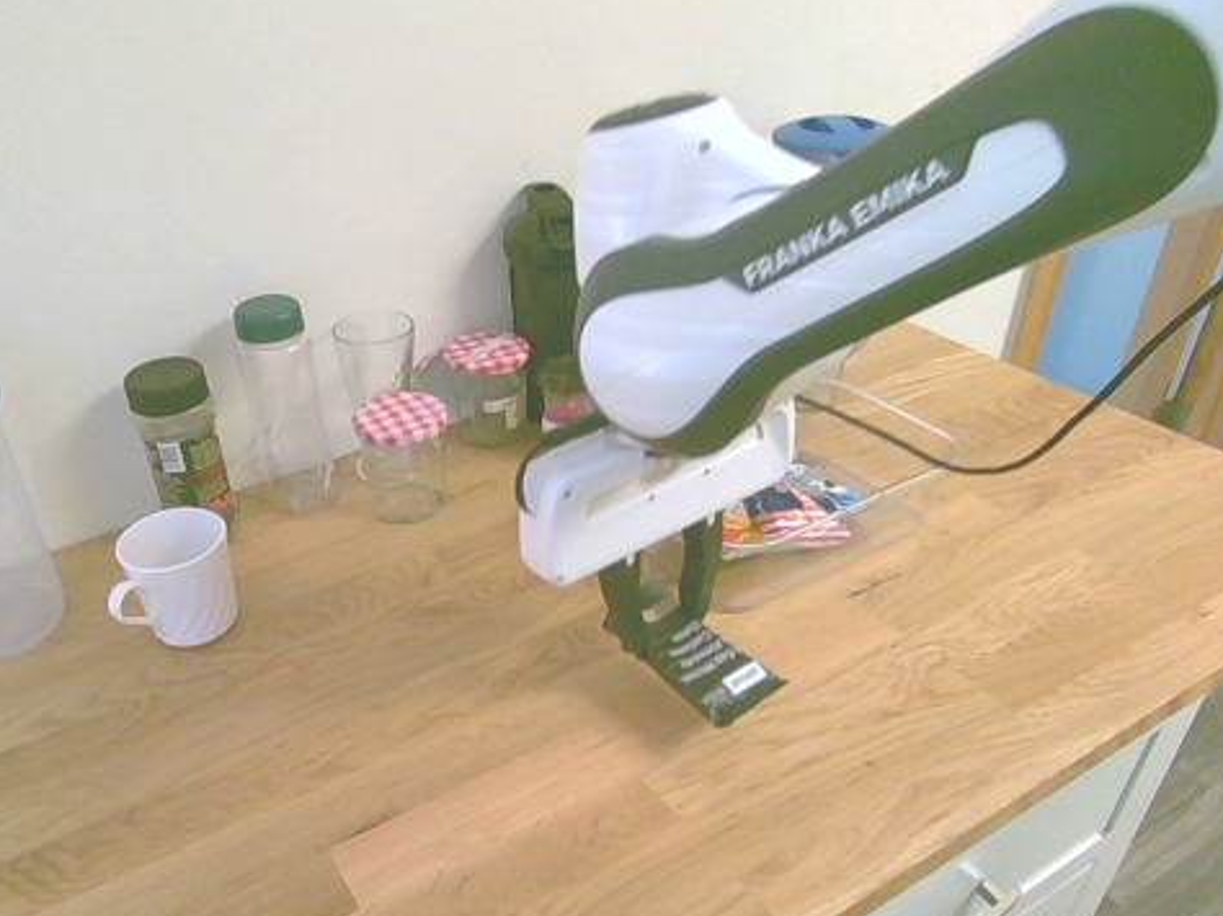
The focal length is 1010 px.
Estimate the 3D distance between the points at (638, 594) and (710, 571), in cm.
6.3
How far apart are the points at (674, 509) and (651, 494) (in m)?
0.026
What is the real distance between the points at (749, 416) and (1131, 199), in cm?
15.3
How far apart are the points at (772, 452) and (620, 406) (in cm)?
24.6
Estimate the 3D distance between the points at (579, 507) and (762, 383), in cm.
19.2
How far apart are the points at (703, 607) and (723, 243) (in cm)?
35.1
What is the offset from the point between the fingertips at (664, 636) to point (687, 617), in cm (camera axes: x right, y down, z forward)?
1.8, -1.2, 0.6
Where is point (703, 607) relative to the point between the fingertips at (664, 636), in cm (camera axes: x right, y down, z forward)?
2.5, -2.0, -1.0
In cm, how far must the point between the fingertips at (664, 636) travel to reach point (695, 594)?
3.8
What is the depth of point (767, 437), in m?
0.651
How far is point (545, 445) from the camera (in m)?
0.574
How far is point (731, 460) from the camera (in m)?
0.642
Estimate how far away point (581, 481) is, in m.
0.581
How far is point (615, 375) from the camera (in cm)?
44.3
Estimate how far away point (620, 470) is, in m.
0.594
